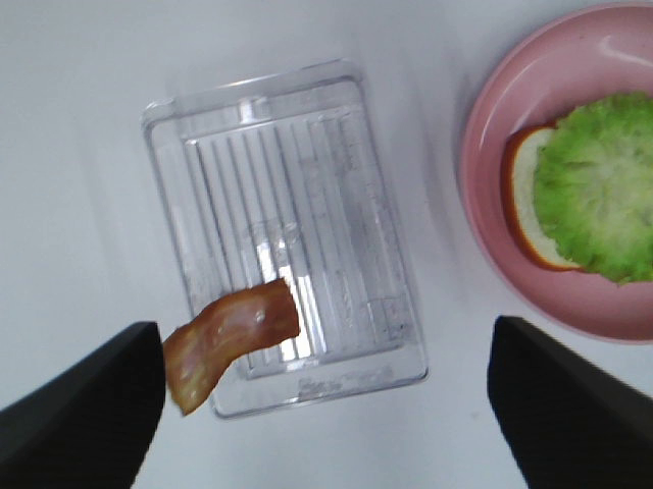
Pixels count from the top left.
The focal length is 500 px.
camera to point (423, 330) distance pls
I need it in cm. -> 34.6 cm.
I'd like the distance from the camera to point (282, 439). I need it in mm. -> 350 mm.
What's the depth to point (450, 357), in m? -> 0.346 m.
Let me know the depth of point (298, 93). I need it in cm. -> 34.3 cm.
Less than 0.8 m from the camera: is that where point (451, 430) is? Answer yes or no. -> Yes.
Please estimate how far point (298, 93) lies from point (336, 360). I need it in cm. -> 18.5 cm.
